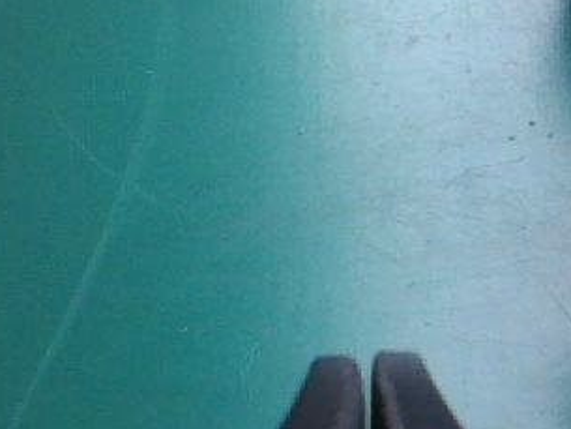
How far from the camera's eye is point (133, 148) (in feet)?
1.361

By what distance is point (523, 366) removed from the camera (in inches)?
12.89

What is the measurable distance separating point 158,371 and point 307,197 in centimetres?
9.7

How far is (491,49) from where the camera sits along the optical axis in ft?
1.443

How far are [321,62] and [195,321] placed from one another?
0.504 ft

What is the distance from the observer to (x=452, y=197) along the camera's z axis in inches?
15.01

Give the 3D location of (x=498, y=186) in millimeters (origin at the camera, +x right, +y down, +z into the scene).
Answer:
(90, -12, 383)

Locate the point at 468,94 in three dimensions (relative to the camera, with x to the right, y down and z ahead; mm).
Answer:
(85, -55, 420)

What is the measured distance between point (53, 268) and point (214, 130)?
3.70 inches

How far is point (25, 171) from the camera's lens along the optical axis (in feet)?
1.347

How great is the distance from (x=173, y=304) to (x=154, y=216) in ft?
0.151

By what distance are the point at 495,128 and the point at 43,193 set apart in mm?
197

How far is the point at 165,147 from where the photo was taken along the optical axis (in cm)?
41.3

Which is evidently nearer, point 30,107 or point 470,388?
point 470,388

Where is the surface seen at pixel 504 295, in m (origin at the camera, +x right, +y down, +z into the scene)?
(0.083, 0.031, 0.347)

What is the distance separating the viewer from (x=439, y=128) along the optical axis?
1.337 feet

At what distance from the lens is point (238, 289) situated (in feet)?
1.182

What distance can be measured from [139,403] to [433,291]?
0.115 metres

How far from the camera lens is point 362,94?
0.426 m
